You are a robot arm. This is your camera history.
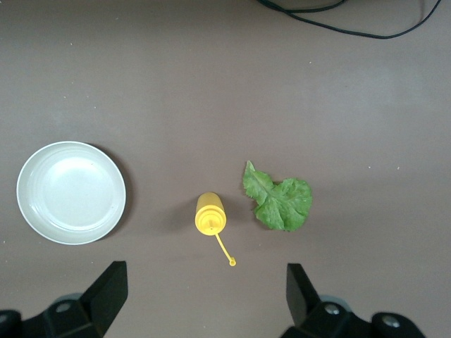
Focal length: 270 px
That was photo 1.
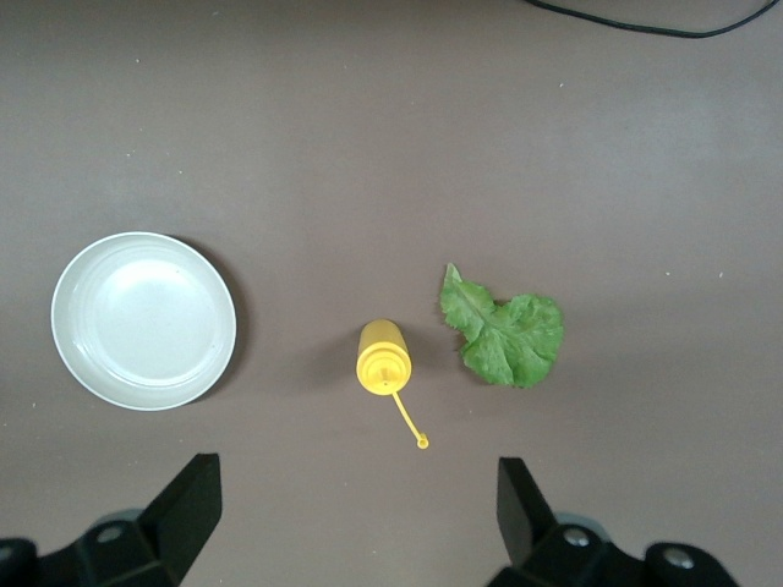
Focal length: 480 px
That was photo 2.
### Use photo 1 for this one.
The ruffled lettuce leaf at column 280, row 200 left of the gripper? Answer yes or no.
No

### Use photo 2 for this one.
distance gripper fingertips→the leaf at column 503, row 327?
About 15.8in

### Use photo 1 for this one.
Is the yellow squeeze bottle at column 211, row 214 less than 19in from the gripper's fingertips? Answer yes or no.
Yes

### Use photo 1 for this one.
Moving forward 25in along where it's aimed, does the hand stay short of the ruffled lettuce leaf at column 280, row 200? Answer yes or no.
No

